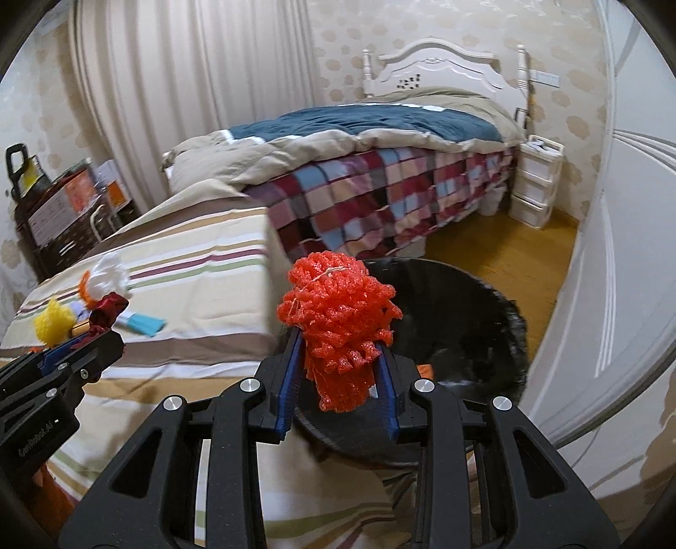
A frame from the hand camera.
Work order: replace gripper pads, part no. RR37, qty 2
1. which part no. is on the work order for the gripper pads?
Part no. RR37
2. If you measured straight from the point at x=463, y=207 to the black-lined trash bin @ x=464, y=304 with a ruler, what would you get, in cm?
91.7 centimeters
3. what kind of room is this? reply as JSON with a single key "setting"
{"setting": "bedroom"}
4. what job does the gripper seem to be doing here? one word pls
Tidying
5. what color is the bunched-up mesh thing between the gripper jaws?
The bunched-up mesh is red.
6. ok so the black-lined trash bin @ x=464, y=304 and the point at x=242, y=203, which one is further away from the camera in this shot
The point at x=242, y=203
